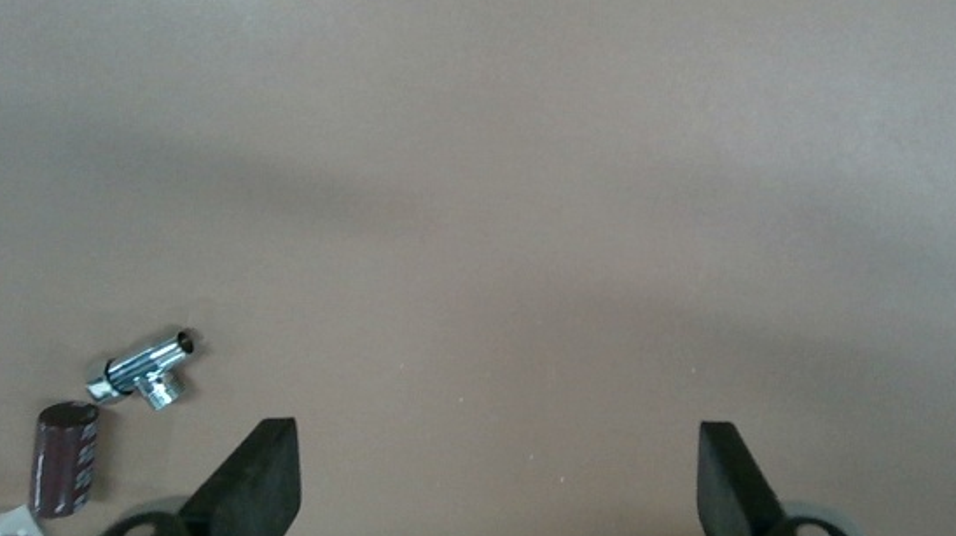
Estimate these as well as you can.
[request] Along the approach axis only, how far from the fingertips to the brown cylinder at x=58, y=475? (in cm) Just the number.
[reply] 22.0
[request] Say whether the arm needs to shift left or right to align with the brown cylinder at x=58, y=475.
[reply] left
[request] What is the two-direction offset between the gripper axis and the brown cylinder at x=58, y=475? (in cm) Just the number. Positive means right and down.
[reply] -27.3, 11.8
